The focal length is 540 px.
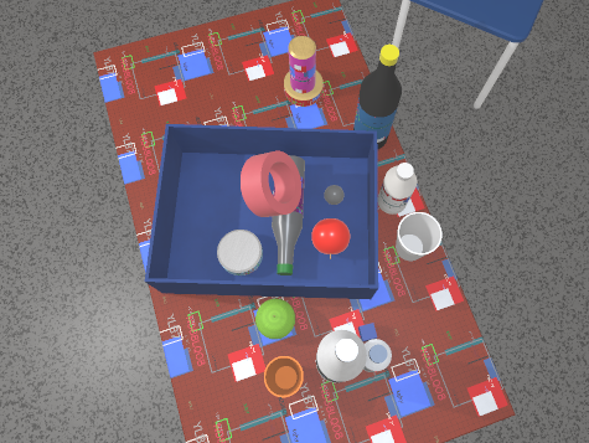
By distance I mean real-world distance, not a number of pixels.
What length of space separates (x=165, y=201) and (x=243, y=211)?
15.6cm

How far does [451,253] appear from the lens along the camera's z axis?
192.1 centimetres

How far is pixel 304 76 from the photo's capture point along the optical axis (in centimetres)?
106.7

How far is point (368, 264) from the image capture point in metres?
1.040

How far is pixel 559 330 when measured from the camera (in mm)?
1831

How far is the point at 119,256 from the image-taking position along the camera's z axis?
1952mm

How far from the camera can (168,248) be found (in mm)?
1057

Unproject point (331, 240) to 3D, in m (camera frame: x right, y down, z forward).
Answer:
(0.069, 0.034, 1.001)

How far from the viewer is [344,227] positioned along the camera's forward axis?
1015 millimetres

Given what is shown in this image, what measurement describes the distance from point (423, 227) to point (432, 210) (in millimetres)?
983

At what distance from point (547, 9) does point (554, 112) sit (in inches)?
19.63

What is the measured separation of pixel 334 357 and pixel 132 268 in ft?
4.328

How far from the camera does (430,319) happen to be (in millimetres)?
1025

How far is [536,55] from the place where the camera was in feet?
7.067

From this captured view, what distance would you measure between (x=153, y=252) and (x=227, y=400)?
29.8 cm

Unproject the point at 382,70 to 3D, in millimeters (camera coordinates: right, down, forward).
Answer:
(147, -252, 882)

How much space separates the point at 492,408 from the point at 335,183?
51.9 centimetres

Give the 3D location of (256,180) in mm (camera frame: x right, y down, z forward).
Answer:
(-66, -71, 931)
